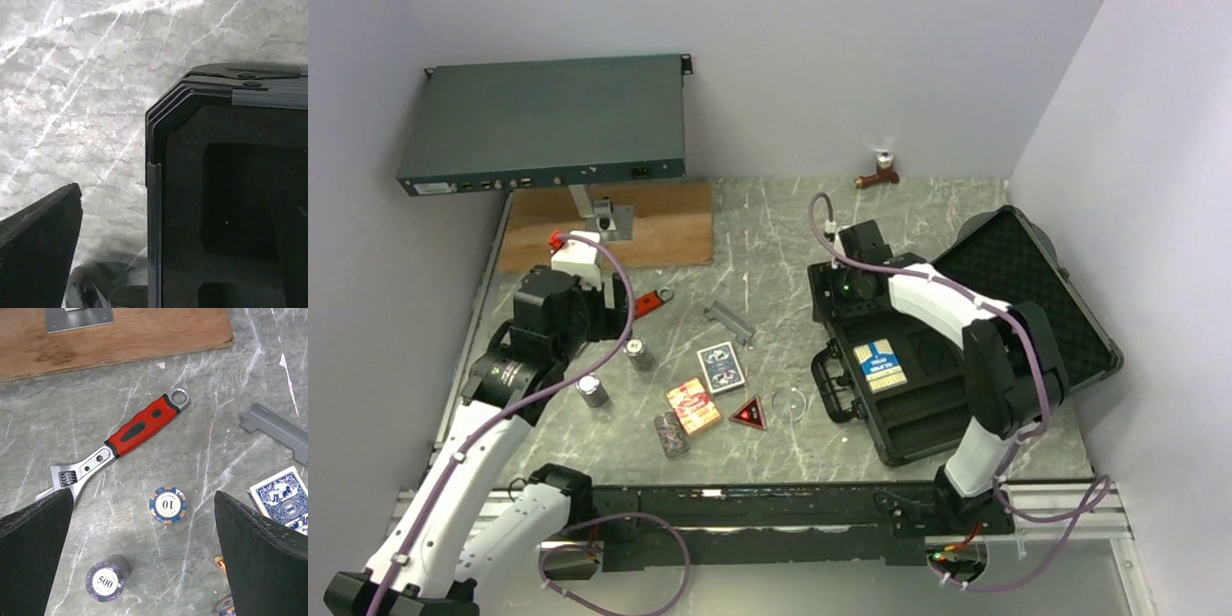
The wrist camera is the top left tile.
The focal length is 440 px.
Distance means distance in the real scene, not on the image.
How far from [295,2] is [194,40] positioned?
0.042 m

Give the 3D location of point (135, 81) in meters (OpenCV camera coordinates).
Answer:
(-0.008, -0.031, 0.189)

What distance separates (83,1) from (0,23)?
41 millimetres

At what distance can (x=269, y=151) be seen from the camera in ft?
0.500

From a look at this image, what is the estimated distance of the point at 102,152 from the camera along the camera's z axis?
0.205m

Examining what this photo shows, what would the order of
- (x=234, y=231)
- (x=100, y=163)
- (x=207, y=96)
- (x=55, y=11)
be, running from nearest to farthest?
(x=207, y=96)
(x=234, y=231)
(x=55, y=11)
(x=100, y=163)

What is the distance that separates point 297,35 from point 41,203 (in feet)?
0.371

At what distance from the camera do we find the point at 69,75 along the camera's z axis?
0.642 feet

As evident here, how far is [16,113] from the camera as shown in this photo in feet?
0.687

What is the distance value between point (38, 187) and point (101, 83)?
6.5 cm

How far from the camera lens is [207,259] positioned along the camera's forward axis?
0.486 feet

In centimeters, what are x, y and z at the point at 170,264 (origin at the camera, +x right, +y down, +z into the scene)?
(0.6, 3.8, 15.2)

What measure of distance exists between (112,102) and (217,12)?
0.198 ft

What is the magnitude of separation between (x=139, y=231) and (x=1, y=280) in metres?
0.127

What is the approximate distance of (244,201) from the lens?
0.161 metres

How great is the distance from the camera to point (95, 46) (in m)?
0.188

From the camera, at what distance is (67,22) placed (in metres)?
0.187

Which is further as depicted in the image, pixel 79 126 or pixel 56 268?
pixel 79 126

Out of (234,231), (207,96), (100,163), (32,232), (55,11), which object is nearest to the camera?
(32,232)

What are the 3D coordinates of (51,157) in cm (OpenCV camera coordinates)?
(-4.9, 0.2, 21.3)

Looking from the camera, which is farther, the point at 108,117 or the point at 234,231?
the point at 108,117

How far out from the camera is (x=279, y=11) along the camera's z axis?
0.163 metres

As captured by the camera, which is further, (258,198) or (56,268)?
(258,198)
